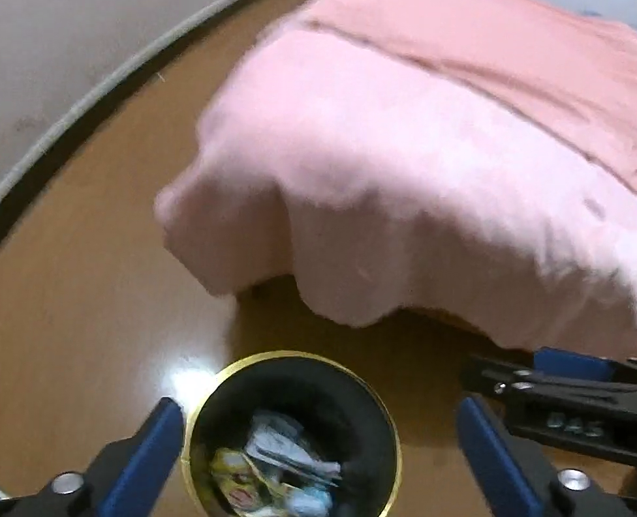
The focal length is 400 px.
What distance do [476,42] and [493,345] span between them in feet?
2.198

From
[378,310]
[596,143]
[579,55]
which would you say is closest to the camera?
[378,310]

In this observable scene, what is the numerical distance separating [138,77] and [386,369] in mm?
1069

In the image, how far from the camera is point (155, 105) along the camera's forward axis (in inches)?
41.75

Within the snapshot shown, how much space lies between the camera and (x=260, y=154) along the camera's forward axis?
368 millimetres

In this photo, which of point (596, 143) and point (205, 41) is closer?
point (596, 143)

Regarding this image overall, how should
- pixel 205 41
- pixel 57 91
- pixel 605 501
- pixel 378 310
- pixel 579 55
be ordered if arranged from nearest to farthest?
pixel 605 501, pixel 378 310, pixel 57 91, pixel 579 55, pixel 205 41

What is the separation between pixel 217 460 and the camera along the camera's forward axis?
49.5 cm

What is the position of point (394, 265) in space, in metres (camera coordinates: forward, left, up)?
(0.427, -0.082, -0.007)

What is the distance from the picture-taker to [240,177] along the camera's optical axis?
37.4 centimetres

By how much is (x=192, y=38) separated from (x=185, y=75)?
217 millimetres

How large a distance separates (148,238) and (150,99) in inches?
21.58

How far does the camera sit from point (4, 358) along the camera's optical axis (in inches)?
22.46

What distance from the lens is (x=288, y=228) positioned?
16.58 inches

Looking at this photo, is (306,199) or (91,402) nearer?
(306,199)

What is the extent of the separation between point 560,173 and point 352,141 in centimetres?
35.3

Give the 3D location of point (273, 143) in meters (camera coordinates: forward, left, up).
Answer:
(0.371, 0.042, 0.111)

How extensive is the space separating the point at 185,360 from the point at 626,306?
69.7 centimetres

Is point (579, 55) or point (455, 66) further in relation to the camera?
point (579, 55)

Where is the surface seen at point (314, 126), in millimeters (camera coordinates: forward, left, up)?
(382, 3, 131)

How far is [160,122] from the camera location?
1017 millimetres

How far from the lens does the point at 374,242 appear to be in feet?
1.322

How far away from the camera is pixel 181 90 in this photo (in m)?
1.121
